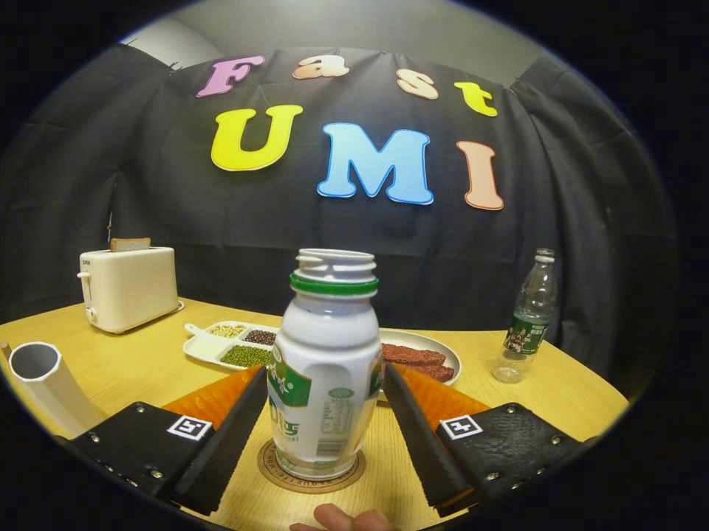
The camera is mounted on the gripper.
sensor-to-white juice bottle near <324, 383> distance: 9.4 cm.
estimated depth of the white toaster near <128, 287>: 28.1 cm.
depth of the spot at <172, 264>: 40.6 cm.
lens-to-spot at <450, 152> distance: 63.9 cm.
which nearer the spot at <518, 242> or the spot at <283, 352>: The spot at <283, 352>.
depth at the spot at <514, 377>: 26.5 cm.
